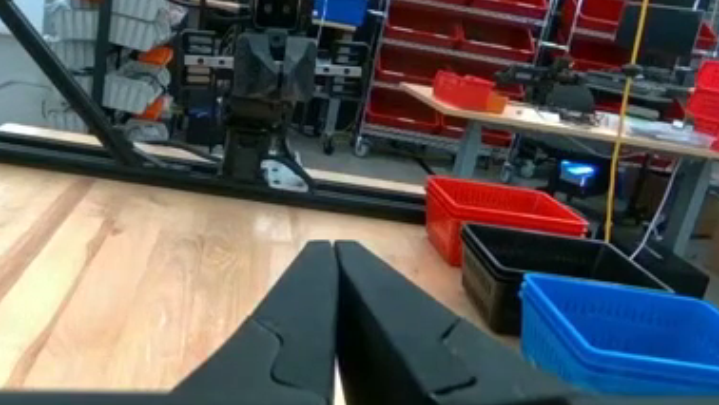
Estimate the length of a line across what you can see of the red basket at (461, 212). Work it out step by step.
Physical size ~ 16.5 cm
Opposite edges: (427, 221), (584, 221)
Apparent size = 584 - 427 = 157 px
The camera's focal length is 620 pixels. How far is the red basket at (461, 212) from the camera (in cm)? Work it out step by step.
Depth = focal length * physical size / apparent size = 620 * 16.5 / 157 = 65.2 cm
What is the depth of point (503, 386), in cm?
5.8
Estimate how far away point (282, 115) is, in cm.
73.8
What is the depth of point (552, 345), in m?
0.423
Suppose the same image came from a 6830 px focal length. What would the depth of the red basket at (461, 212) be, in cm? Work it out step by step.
Depth = focal length * physical size / apparent size = 6830 * 16.5 / 157 = 717.8 cm
